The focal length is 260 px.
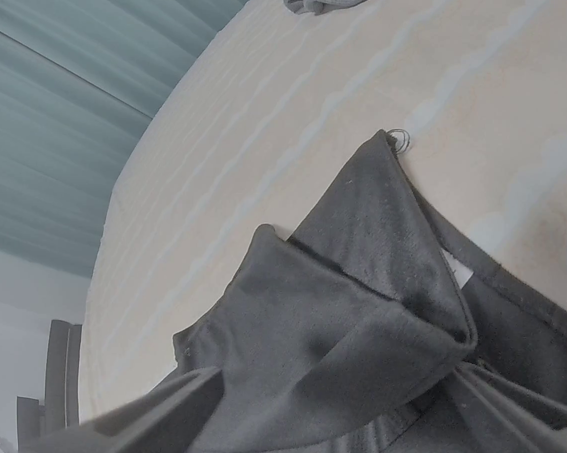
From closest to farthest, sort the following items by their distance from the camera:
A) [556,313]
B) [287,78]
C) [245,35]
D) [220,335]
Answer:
[556,313] → [220,335] → [287,78] → [245,35]

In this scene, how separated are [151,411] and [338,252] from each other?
0.107 m

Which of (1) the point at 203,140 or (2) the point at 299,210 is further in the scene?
(1) the point at 203,140

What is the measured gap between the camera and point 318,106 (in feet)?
0.681

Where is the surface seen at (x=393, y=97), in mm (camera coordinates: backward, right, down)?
(-154, 72, -89)

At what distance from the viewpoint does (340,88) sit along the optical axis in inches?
7.74

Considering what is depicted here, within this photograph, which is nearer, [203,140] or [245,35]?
[203,140]

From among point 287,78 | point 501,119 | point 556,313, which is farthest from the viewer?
point 287,78

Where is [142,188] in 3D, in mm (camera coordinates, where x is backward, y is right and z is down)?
(-635, -363, -99)

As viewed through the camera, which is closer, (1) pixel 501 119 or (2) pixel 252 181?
(1) pixel 501 119

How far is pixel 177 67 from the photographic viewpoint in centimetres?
124.4

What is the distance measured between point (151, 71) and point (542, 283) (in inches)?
65.09

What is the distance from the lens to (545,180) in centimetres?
7.7

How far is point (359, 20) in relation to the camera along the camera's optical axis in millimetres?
222

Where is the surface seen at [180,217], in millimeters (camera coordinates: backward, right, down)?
(-338, -137, -12)

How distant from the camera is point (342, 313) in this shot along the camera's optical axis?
0.391 feet

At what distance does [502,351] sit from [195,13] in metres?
1.587

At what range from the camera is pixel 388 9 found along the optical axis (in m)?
0.198

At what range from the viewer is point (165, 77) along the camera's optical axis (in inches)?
49.88

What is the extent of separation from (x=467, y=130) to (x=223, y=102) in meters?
0.380

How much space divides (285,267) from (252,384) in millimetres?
75

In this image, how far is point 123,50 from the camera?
1.106m
